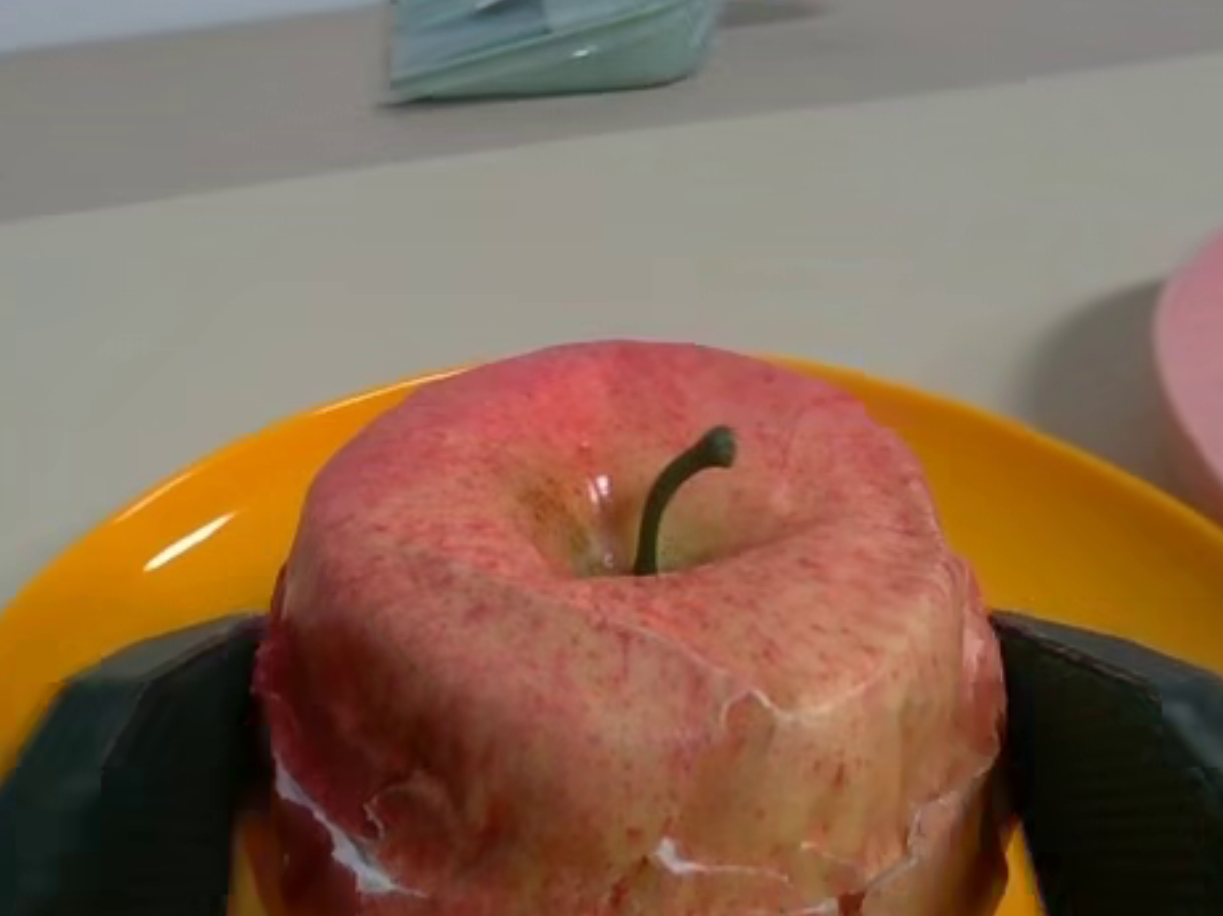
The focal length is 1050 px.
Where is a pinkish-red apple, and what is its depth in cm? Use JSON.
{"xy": [627, 853], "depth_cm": 7.0}
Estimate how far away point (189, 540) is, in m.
0.171
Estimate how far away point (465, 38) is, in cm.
38.2
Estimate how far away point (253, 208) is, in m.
0.301
